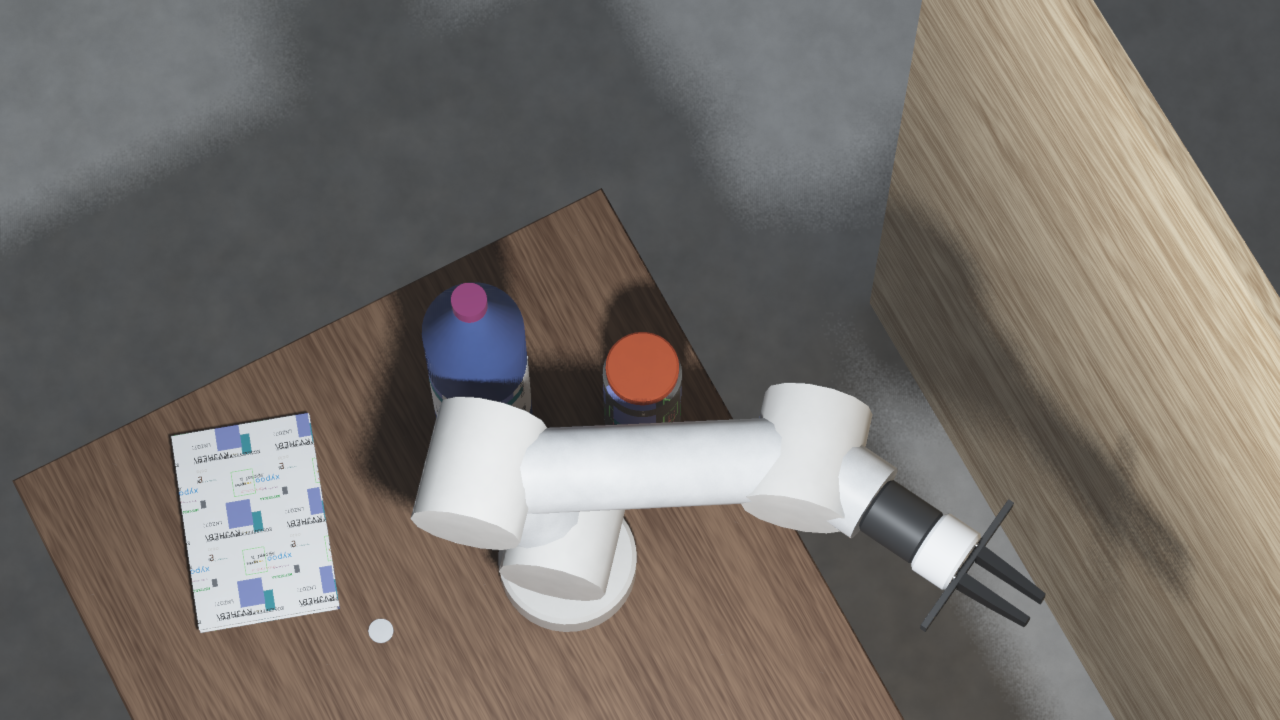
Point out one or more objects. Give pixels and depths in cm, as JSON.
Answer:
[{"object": "bottle", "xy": [476, 346], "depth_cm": 308.4}, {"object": "book", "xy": [255, 523], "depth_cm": 330.0}]

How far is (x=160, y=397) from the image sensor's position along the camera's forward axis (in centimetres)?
419.4

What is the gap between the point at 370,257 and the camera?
4249 mm

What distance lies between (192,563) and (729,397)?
104.6 centimetres

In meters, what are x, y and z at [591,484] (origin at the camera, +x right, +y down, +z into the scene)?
(-0.041, 0.104, 3.066)

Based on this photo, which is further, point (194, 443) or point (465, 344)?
point (194, 443)

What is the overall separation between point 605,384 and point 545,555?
0.179 metres

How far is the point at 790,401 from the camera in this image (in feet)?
10.213

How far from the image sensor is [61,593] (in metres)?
4.119

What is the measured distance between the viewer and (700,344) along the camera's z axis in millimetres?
4214

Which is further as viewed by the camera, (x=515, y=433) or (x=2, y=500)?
(x=2, y=500)

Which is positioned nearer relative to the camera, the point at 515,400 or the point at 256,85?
the point at 515,400

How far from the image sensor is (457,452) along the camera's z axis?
9.981 ft

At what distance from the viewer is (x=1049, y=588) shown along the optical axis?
13.341 feet

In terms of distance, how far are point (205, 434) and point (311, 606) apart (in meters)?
0.191

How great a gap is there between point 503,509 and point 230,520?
371mm

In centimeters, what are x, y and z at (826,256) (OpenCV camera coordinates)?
(21.7, -12.0, 424.9)

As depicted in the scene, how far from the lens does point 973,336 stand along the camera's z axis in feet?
12.634
